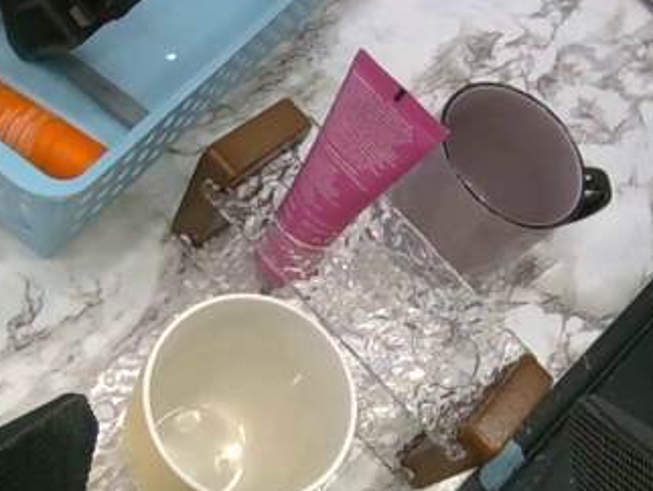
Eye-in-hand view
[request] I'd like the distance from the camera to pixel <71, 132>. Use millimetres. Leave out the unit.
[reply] 399
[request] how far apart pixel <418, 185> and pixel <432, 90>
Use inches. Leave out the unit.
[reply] 5.9
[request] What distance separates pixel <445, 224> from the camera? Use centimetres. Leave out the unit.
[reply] 41.6
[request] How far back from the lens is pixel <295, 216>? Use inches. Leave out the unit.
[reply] 14.5
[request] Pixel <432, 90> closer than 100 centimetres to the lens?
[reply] yes
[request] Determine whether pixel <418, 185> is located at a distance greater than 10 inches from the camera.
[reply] yes
